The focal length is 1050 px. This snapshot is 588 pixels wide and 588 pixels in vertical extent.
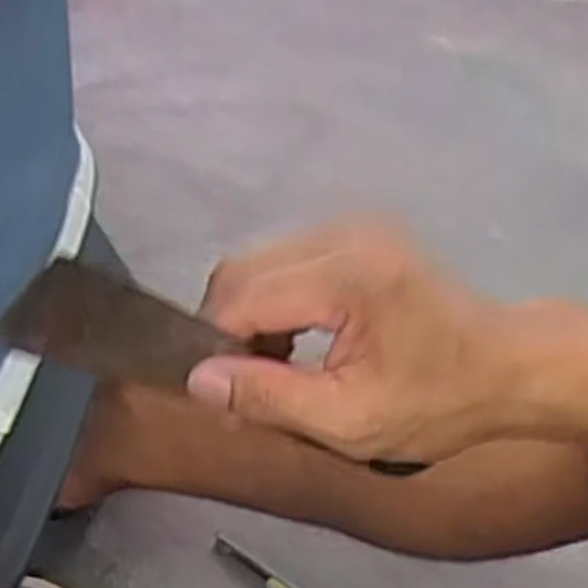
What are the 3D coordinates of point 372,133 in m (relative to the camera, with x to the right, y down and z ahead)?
(0.089, -0.186, 1.285)

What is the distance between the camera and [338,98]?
4.367ft

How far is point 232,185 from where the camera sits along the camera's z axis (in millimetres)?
1154

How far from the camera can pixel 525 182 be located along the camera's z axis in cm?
127.3

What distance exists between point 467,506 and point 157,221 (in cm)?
67.9

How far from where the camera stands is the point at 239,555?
2.264 ft

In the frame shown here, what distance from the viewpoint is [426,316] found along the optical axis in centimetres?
37.6

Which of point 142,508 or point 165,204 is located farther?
point 165,204

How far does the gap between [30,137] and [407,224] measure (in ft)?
1.969

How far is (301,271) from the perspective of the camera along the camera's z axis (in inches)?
14.71

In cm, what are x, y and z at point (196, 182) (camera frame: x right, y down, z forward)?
(-10.5, -11.9, 114.6)

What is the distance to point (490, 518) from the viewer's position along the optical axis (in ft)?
1.795

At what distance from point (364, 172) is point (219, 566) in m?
0.640

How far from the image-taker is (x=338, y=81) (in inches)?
53.87

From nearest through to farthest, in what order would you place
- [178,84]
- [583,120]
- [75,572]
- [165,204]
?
[75,572], [165,204], [178,84], [583,120]

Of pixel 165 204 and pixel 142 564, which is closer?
pixel 142 564

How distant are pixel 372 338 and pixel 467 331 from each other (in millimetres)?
40

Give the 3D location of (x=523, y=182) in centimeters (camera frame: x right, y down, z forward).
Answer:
(26.2, -12.6, 127.2)

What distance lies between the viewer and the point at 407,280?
0.372m

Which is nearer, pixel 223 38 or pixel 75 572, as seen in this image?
pixel 75 572

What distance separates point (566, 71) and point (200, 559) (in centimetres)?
107.9

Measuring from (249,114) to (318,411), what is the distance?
94.0 centimetres

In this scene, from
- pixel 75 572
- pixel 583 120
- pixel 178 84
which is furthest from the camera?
pixel 583 120
